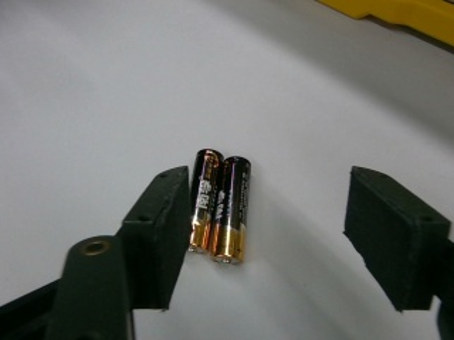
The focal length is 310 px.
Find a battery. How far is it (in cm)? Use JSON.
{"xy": [226, 250], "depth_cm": 12.7}
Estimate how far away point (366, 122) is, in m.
0.166
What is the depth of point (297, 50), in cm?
19.8
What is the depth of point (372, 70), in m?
0.184
